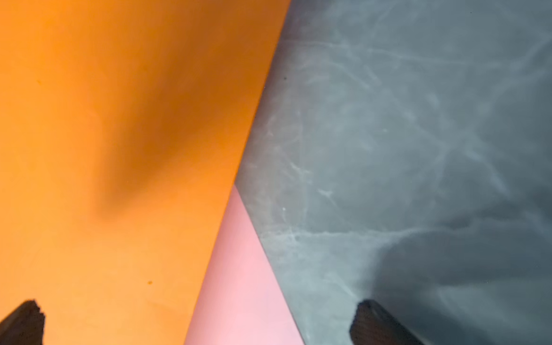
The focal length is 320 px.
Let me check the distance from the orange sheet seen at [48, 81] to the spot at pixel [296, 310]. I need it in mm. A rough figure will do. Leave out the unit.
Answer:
127
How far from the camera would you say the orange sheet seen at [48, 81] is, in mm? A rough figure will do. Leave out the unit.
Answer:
100
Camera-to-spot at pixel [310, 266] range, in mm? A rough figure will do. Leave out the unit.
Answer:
129
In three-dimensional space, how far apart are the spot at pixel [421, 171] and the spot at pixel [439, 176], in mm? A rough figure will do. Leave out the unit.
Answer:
4
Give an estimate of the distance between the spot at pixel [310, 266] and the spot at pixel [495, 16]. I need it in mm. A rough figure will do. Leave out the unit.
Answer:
88
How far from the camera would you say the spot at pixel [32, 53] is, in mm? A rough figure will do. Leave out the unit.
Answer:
97
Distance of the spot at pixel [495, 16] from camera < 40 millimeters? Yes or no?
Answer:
No.
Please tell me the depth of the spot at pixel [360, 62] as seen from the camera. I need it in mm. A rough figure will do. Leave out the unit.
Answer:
102
